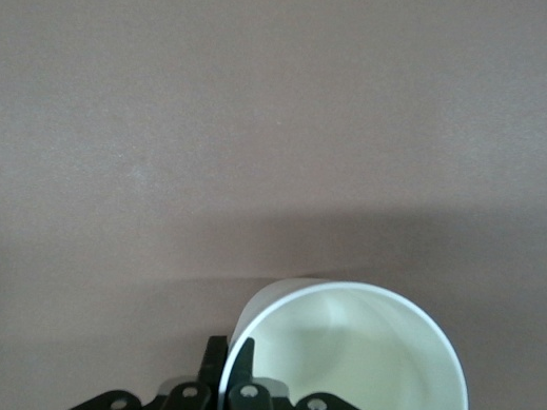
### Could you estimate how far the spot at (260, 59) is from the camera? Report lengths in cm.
20.8 centimetres.

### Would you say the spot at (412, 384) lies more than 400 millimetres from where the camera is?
Nope.

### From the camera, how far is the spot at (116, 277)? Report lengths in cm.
20.6 centimetres.

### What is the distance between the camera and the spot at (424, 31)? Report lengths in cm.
21.2 centimetres.

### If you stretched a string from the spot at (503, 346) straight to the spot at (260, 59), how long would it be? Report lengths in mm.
196 millimetres.

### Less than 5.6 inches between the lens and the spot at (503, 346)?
Nope.

